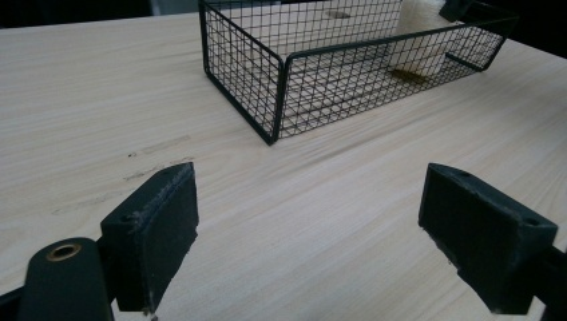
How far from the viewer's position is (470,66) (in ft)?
1.413

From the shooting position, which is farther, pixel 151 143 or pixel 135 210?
pixel 151 143

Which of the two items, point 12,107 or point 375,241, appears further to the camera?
point 12,107

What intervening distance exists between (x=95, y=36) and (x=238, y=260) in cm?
38.3

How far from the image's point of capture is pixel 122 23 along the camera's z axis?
1.415 feet

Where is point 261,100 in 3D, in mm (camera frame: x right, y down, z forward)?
(-24, -64, 311)

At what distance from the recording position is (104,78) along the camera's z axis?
31.6cm

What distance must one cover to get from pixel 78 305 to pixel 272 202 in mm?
170

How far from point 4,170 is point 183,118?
137mm

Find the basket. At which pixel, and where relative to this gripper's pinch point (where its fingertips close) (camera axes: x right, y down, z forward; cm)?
[281,94], offset (-1.1, -5.9, 11.1)

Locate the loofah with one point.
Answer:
[417,40]

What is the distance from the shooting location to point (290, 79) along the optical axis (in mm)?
349

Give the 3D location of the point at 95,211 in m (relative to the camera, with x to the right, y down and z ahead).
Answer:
(-0.127, 0.035, 0.195)

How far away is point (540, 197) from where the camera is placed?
0.795 feet

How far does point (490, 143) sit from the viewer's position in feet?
0.959

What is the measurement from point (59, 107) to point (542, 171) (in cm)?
45.6

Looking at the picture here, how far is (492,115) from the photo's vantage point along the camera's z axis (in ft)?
1.095

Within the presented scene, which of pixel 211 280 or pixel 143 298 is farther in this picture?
pixel 211 280

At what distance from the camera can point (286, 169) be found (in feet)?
0.789
